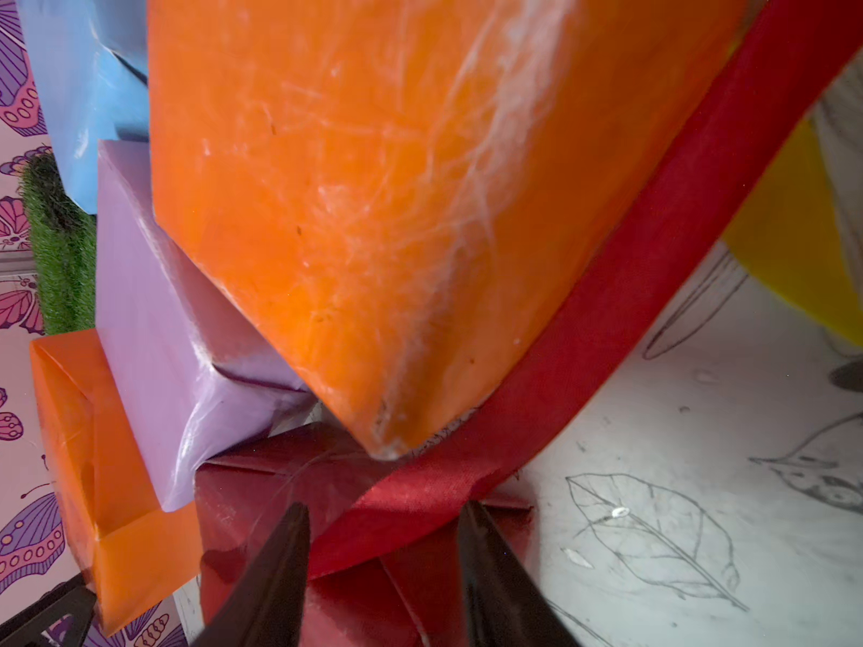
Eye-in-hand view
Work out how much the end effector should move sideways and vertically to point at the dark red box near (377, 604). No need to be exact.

The move is 0 centimetres left and 3 centimetres down.

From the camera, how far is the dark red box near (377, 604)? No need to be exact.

I'd estimate 10 centimetres.

